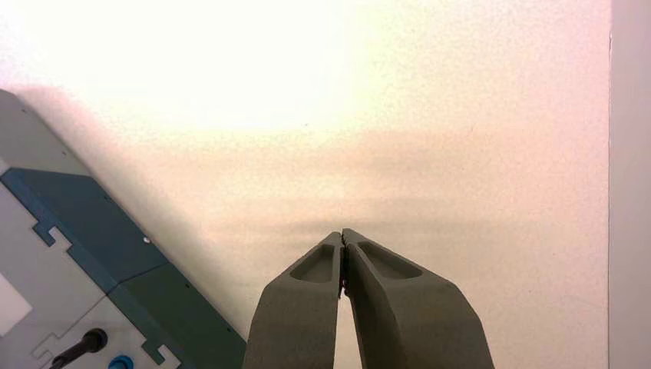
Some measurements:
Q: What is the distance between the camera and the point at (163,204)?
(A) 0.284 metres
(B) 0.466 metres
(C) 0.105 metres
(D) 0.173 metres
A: A
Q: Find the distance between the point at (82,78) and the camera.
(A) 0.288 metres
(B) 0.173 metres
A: A
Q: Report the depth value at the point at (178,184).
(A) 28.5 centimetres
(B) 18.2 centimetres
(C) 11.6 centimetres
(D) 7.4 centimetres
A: A
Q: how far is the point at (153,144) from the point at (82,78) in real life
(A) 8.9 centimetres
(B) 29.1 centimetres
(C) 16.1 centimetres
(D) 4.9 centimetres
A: A
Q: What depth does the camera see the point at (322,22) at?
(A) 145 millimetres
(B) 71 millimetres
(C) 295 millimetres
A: C
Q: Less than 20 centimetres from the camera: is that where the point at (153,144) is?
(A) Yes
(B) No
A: B
